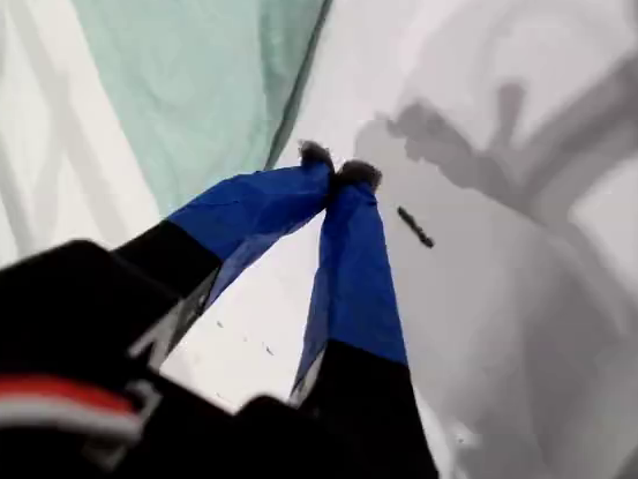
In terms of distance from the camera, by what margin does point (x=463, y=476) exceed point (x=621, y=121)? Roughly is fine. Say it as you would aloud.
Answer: six centimetres
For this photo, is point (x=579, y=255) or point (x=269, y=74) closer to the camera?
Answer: point (x=579, y=255)
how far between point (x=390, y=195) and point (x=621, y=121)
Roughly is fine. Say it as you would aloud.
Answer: seven centimetres
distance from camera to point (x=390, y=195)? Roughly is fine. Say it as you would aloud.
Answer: nineteen centimetres
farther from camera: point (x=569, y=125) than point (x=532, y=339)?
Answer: nope
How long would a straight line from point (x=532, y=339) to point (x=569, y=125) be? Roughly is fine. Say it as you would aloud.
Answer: six centimetres
